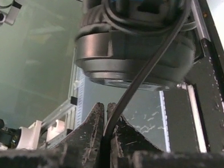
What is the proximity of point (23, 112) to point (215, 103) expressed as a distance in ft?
5.546

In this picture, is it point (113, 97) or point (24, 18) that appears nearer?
point (113, 97)

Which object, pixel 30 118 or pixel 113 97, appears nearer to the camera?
pixel 113 97

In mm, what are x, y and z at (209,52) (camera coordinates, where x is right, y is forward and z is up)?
(181, 458, 60)

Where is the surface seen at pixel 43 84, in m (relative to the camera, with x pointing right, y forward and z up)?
(-0.472, 1.683, 0.001)

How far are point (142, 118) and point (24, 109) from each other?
4.855 feet

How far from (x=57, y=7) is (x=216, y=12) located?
3.807 ft

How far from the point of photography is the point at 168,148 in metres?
0.454

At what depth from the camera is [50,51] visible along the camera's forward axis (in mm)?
1564

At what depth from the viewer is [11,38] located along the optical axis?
4.770ft

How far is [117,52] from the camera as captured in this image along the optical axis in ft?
0.508

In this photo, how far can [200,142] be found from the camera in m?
0.407

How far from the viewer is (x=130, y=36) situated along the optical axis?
0.486 ft

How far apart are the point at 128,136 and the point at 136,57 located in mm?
74

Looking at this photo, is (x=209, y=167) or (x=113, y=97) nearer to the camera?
(x=209, y=167)

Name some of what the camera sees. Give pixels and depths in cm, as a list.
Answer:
- earcups [137,46]: 15.0 cm

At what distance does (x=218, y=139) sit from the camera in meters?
0.384

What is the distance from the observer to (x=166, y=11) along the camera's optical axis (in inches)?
5.10
